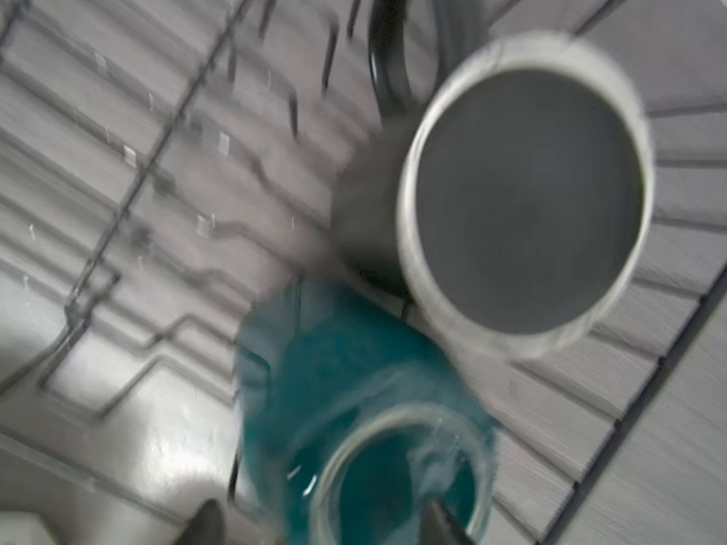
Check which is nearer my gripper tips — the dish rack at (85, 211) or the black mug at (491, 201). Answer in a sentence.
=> The black mug is nearest.
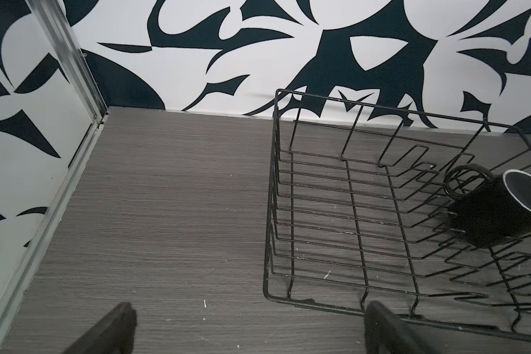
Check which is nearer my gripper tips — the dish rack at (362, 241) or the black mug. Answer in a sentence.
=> The dish rack is nearest.
